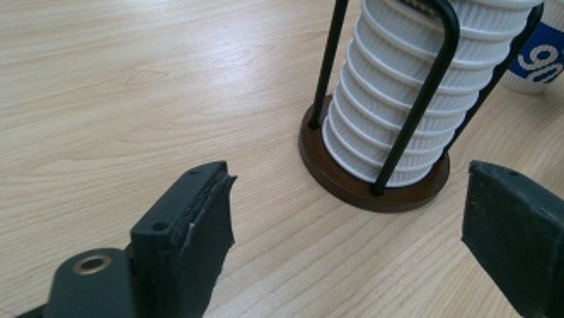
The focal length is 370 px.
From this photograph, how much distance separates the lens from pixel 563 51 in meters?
0.313

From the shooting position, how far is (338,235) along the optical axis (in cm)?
21.2

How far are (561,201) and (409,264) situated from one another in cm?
14.3

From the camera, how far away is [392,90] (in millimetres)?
180

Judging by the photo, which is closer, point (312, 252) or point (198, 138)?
point (312, 252)

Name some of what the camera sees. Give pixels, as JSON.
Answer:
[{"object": "round wire holder", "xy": [374, 184]}]

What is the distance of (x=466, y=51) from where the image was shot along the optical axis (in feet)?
0.513

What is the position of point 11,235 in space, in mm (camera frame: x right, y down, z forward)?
(-131, 37, 187)

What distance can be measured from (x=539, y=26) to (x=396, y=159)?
230 mm

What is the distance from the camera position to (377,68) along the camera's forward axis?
7.13 inches

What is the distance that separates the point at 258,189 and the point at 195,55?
143 mm

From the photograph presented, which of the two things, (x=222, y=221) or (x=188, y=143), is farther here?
(x=188, y=143)

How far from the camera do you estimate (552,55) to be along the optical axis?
318 mm

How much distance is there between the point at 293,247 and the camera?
20.3 cm

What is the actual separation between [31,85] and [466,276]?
0.301 m

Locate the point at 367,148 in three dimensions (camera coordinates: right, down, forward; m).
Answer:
(0.050, -0.006, 0.212)

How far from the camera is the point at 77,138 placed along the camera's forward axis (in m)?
0.233
